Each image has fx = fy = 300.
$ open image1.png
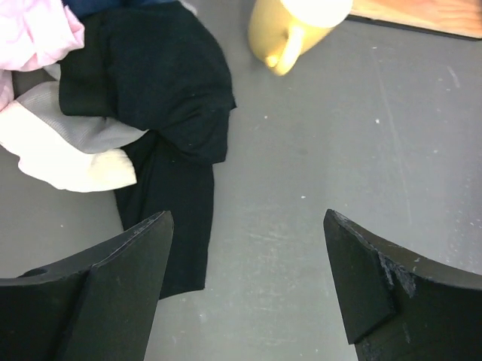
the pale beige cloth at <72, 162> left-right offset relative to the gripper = left 145 mm
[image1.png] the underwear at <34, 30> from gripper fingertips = 218 mm
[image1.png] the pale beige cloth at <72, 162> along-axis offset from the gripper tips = 85 mm
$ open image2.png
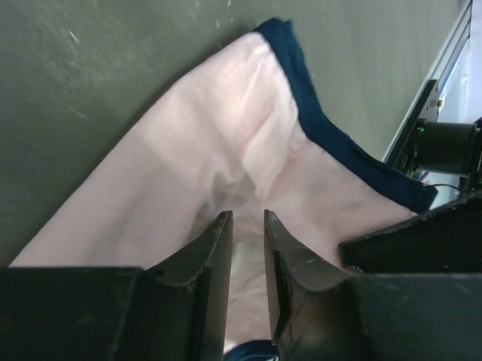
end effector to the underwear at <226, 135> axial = 23 mm
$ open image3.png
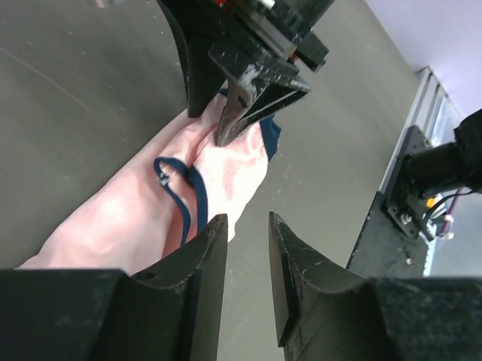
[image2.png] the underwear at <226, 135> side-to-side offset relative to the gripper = left 9 mm
